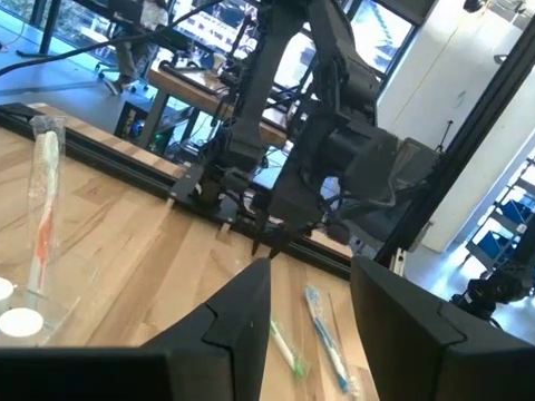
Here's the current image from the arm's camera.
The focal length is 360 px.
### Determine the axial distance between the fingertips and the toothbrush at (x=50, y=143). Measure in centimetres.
19.7cm more.

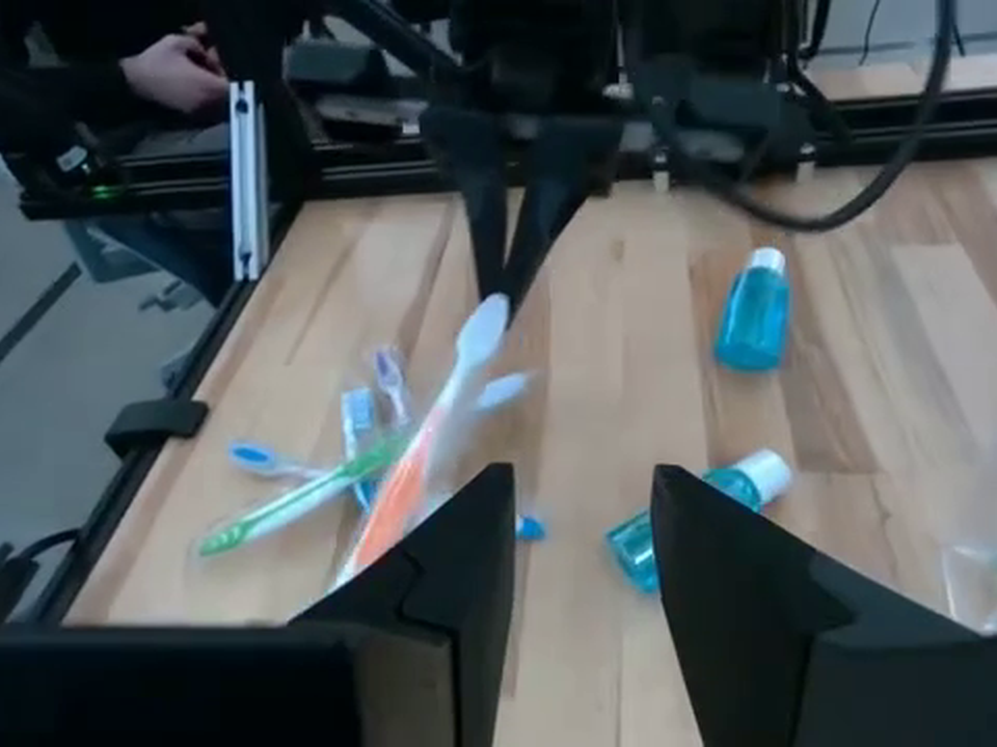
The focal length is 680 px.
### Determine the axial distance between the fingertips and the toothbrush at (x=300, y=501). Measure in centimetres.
20.1cm more.

